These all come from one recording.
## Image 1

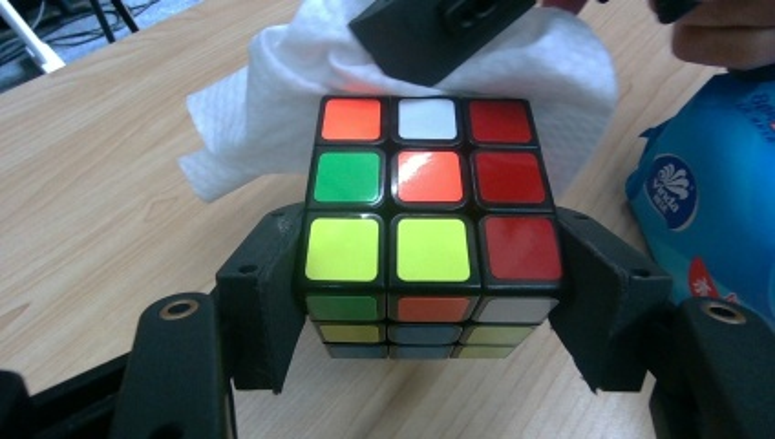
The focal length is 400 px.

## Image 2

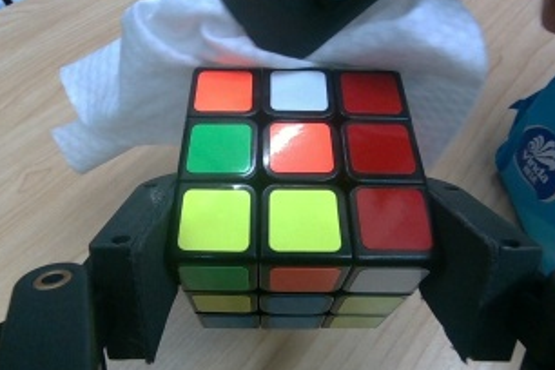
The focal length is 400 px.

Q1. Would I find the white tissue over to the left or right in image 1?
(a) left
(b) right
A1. b

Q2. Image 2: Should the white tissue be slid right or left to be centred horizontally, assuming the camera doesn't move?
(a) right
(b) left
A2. b

